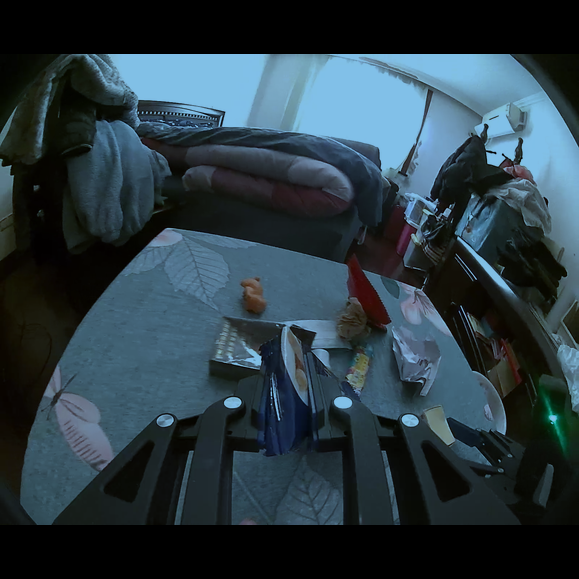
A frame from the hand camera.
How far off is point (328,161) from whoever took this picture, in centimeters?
50 centimetres

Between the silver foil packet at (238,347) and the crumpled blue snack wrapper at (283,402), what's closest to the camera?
The crumpled blue snack wrapper

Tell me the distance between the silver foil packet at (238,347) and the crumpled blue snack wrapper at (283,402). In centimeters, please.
11 centimetres

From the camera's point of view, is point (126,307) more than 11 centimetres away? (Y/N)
Y

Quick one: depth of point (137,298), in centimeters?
22 centimetres

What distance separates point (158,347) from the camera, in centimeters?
18 centimetres

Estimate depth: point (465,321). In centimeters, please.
77 centimetres

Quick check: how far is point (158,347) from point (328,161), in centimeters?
57 centimetres

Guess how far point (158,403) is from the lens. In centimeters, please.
15 centimetres

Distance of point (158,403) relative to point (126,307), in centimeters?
13 centimetres

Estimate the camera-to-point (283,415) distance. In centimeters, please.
8 centimetres

